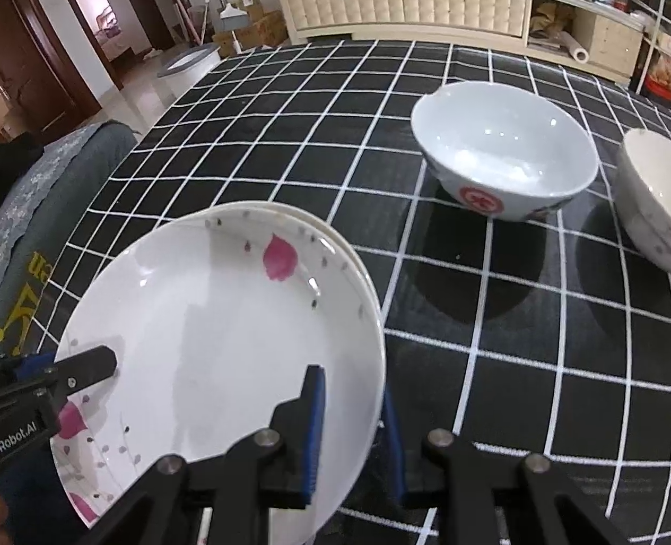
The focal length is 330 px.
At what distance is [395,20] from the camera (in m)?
1.14

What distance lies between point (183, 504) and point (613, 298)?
0.23 m

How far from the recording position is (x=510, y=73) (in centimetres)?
28.2

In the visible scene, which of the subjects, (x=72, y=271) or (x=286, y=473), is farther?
(x=72, y=271)

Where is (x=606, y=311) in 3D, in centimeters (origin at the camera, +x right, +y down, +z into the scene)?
(15.9, 2.1, 14.1)

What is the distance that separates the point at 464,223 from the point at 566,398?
0.12 metres

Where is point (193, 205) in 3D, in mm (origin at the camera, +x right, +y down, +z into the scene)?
(-117, -56, 246)

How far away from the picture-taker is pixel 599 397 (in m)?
0.12

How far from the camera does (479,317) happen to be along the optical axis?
158 mm

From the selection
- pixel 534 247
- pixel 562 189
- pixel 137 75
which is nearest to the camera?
pixel 562 189

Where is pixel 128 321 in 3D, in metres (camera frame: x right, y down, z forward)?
(-0.120, 0.026, 0.158)

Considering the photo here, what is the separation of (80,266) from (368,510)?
1.054 ft

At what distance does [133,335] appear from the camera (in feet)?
0.51

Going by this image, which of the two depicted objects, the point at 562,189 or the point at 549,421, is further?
the point at 562,189

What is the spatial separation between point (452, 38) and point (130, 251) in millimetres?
1575

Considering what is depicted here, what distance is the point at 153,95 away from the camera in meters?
1.63

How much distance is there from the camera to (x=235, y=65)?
0.41 metres

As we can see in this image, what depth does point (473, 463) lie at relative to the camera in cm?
6.1

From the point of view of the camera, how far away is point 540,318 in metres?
0.15

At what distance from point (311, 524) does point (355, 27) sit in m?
1.69

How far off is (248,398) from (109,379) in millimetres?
88

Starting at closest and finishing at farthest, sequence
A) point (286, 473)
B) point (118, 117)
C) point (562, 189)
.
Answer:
point (286, 473) < point (562, 189) < point (118, 117)

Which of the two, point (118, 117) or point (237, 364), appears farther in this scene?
point (118, 117)
